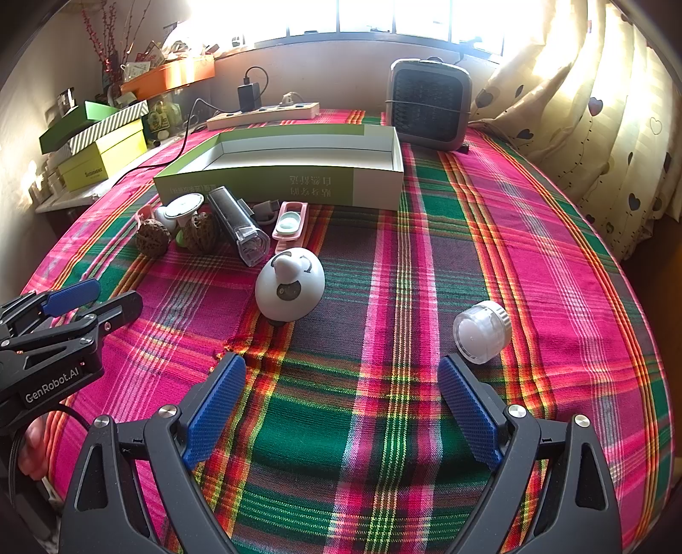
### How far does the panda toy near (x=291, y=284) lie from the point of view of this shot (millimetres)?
~127 millimetres

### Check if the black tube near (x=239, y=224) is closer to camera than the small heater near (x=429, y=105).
yes

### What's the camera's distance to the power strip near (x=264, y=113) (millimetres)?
~444 millimetres

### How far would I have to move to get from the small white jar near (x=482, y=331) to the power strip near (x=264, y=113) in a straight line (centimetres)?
~55.4 centimetres

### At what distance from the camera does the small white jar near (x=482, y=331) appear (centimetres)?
~10.4 centimetres

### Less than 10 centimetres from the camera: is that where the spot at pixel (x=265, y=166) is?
no

